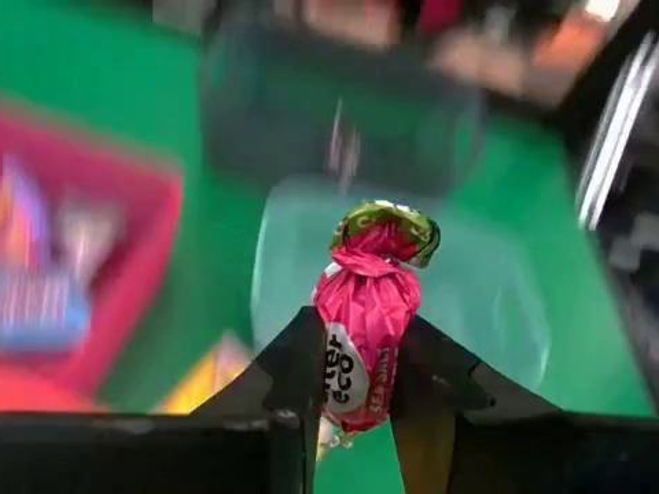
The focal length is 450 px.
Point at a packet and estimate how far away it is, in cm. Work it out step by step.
Location: (365, 295)
Endpoints: (331, 419), (395, 205)
Size in the image = √((395 − 331)² + (419 − 205)²) = 223 px
True size ≈ 4.8 cm
Depth = focal length × true size / size in the image = 450 × 4.8 / 223 = 9.7 cm
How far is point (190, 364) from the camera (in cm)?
24.6
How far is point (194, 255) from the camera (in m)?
0.292
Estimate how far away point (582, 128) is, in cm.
44.9
